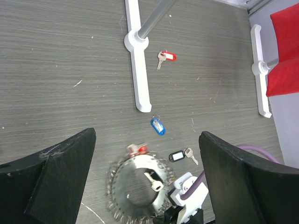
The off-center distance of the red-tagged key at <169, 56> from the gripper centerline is 0.057 m right.
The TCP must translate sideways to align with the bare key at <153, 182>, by 0.010 m right.
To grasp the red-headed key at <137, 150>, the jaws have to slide left.
